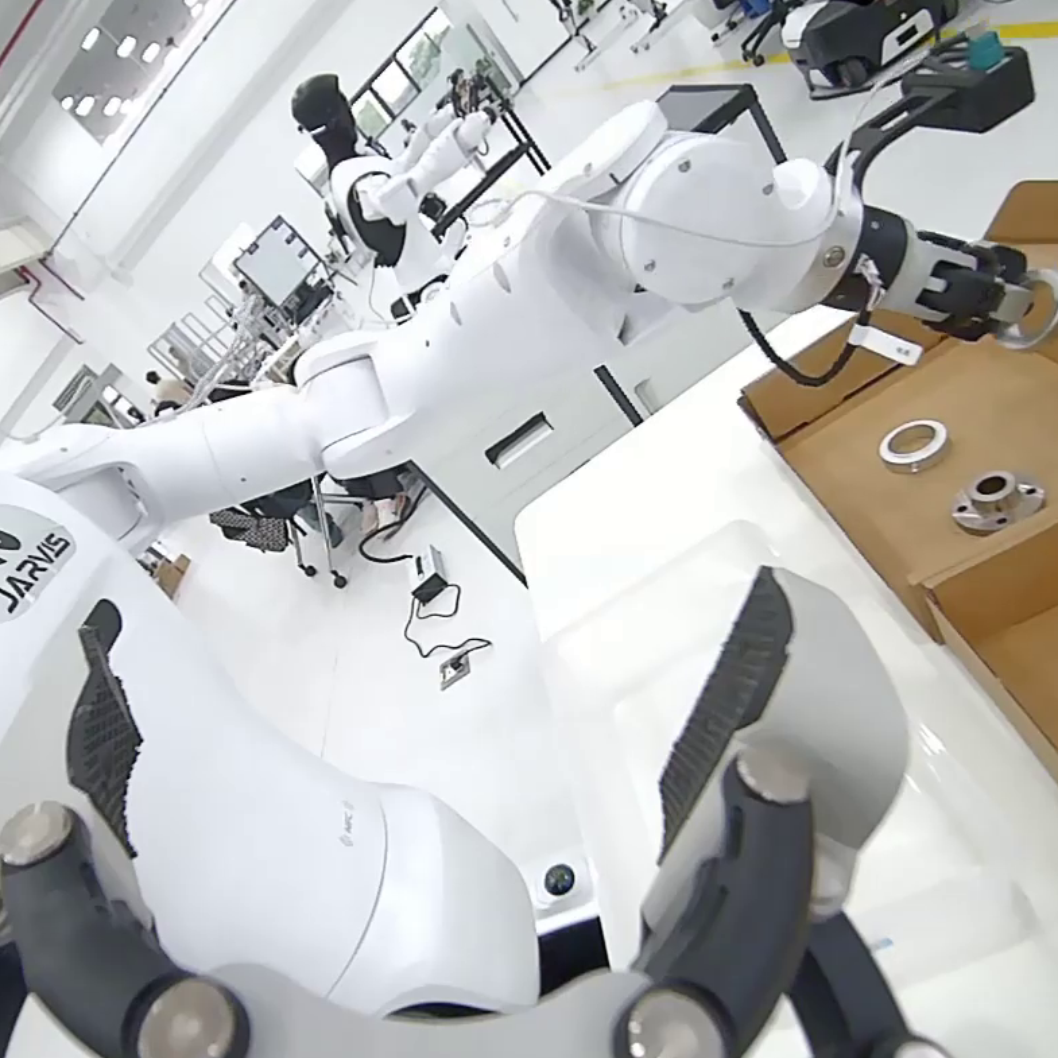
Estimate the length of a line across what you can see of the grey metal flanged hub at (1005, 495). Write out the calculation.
Real size ≈ 5.8 cm
Edges: (955, 521), (1033, 481)
Size in the image = sqrt((1033 - 955)^2 + (521 - 481)^2) = 88 px
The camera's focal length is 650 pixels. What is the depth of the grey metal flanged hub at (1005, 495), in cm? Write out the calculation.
Distance from the camera = focal length * real size / size in the image = 650 * 5.8 / 88 = 42.8 cm
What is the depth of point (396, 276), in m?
1.902
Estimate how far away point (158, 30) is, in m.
4.452
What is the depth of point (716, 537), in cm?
61.3
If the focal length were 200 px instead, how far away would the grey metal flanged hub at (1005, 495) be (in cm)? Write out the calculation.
Distance from the camera = focal length * real size / size in the image = 200 * 5.8 / 88 = 13.2 cm
